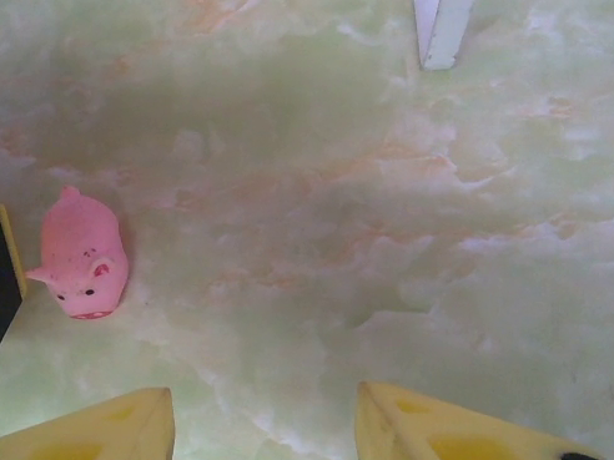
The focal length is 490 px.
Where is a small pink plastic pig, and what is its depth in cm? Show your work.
Location: (84, 269)
Edges: (66, 311), (100, 203)
Size in the image = √((100 - 66)² + (311 - 203)²) = 113 px
Actual size ≈ 4.3 cm
Distance = focal length × actual size / size in the image = 490 × 4.3 / 113 = 18.6 cm
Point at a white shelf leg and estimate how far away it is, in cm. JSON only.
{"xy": [444, 4], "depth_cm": 16.4}
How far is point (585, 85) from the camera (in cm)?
19.2
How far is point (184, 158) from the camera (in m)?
0.211
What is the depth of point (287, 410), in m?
0.173
